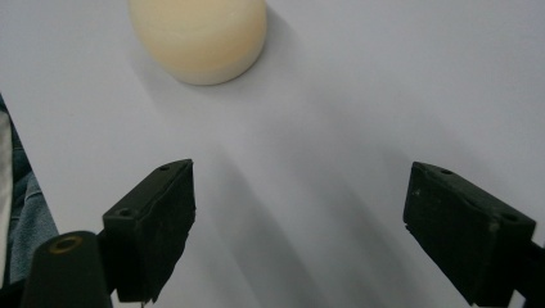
Prompt: i need the depth for point (48, 154)
Measure in m.
Response: The camera is 0.144 meters from point (48, 154).

Prompt: i need the depth for the cream soap bar at (198, 35)
Measure in m.
Response: It's about 0.121 meters away.

Prompt: Length of the straight line joining point (334, 123) and the cream soap bar at (198, 35)? Measure in m.
Response: My estimate is 0.075 meters.

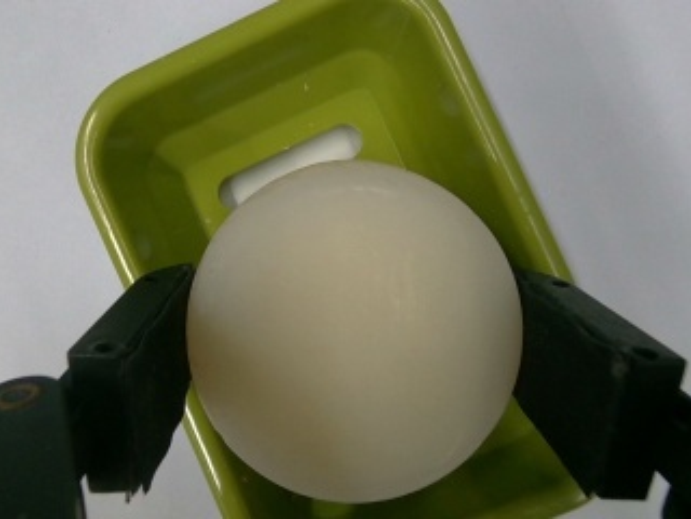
Prompt: i need the depth for point (469, 422)
Measure in m.
Response: The camera is 0.081 meters from point (469, 422).

Prompt: i need the depth for the green tray at (137, 139)
Measure in m.
Response: It's about 0.112 meters away.

Prompt: Length of the straight line joining point (610, 466) and the green tray at (137, 139)? Measure in m.
Response: My estimate is 0.115 meters.

